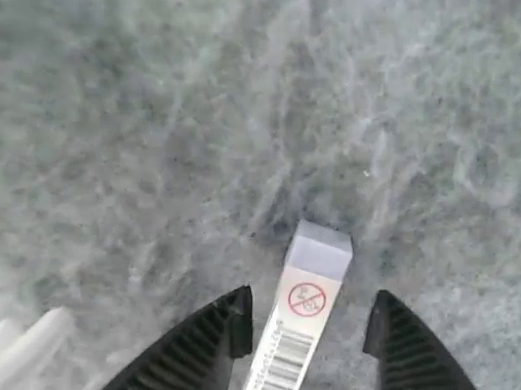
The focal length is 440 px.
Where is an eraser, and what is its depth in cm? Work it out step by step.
Location: (296, 358)
Opposite edges: (269, 315), (321, 336)
Apparent span = sqrt((321 - 269)^2 + (336 - 315)^2) = 56 px
Real span: about 1.5 cm
Distance from the camera = focal length * real span / apparent span = 440 * 1.5 / 56 = 11.8 cm
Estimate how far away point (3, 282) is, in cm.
14.6
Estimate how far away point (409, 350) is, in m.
0.10
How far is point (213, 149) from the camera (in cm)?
12.6
